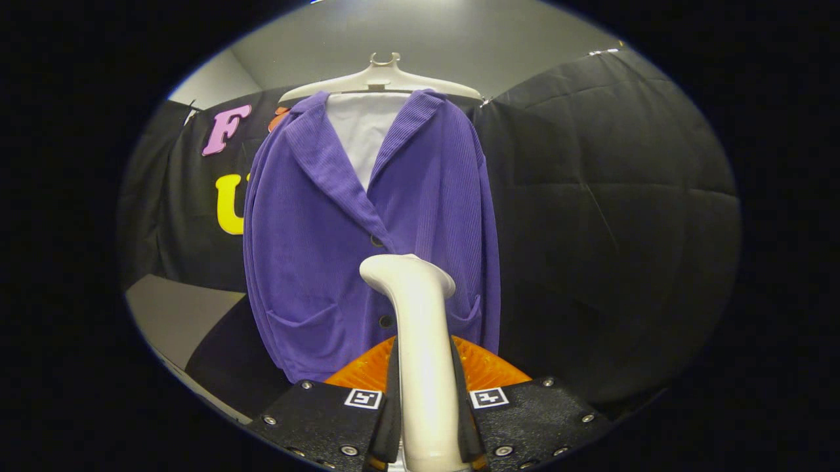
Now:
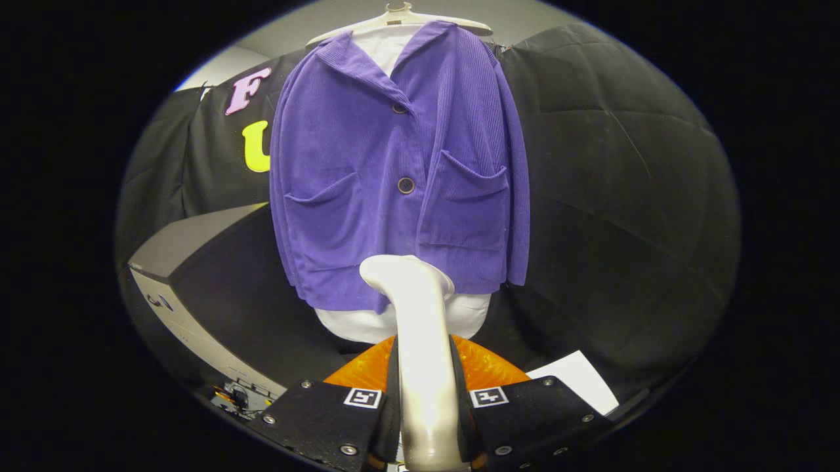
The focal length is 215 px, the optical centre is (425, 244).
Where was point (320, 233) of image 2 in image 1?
[302, 350]
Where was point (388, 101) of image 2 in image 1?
[364, 231]
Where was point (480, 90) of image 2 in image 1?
[463, 212]
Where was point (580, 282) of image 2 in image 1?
[549, 353]
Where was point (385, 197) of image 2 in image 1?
[365, 332]
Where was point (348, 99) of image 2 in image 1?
[320, 218]
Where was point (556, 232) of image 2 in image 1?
[524, 310]
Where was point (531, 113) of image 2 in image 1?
[503, 189]
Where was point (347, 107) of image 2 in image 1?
[320, 229]
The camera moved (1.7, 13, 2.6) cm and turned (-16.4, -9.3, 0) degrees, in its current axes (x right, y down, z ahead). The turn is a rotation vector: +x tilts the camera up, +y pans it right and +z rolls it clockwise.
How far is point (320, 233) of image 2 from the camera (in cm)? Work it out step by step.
Match in image 1: (302, 350)
Lens distortion: too large to triangulate
Depth ≈ 31.6 cm
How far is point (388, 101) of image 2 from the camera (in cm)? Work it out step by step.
Match in image 1: (364, 231)
Lens distortion: too large to triangulate
Depth ≈ 22.8 cm
